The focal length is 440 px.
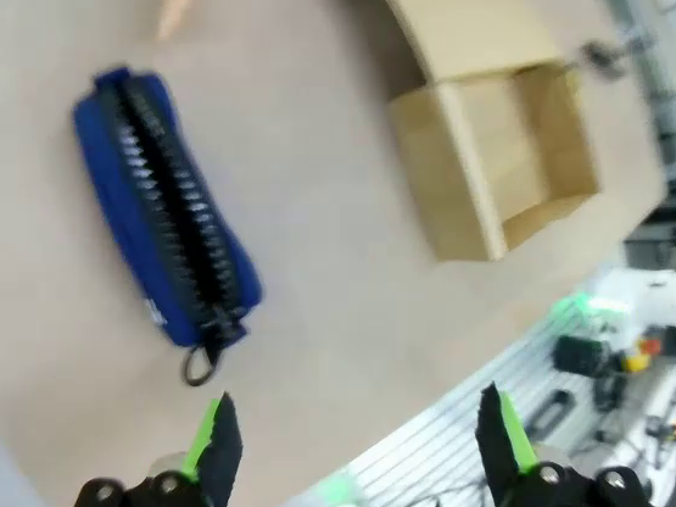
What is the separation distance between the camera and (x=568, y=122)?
20.03 inches

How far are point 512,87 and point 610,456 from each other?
2.816 feet

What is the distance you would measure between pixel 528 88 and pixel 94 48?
0.523 meters

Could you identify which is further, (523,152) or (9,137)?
(523,152)

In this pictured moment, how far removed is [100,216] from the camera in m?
0.333

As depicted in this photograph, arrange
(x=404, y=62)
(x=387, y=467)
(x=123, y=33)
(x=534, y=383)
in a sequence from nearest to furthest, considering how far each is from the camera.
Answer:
(x=123, y=33), (x=404, y=62), (x=387, y=467), (x=534, y=383)

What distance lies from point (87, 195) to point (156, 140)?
11.4 cm

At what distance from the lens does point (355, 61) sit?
17.40 inches

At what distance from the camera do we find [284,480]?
16.21 inches

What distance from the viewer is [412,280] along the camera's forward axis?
0.475 m

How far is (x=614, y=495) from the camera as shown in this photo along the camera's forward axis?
0.239ft

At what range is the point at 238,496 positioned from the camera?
0.391 metres

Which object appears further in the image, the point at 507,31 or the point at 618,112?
the point at 618,112

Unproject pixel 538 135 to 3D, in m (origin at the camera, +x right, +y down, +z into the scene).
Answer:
(0.279, -0.164, 0.556)

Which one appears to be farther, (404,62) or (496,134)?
(496,134)

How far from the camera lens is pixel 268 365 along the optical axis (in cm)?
40.4

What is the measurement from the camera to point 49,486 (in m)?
0.308

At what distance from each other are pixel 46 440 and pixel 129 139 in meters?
0.276

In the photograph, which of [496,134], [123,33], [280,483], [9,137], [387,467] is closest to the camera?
[9,137]

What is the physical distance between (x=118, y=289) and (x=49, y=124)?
15.6cm

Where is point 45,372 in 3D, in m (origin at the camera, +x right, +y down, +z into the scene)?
(-0.251, 0.100, 0.311)

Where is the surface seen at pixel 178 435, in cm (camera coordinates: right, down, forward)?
(-14.7, 16.7, 36.5)

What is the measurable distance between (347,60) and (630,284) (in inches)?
29.26
